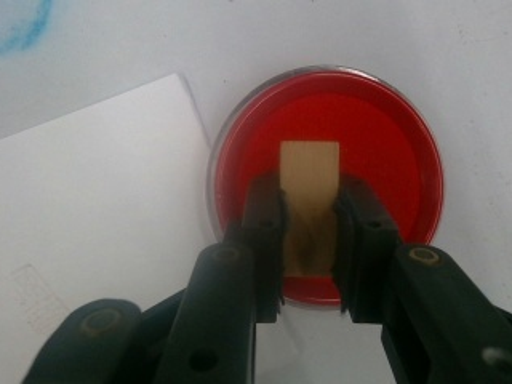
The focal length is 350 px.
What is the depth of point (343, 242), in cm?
8.5
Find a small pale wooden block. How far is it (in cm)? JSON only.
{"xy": [308, 157], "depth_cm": 9.1}
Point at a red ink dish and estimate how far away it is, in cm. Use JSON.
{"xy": [320, 103], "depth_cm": 11.3}
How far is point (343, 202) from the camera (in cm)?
8.7
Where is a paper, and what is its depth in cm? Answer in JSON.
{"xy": [76, 228], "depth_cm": 11.7}
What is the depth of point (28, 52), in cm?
11.5
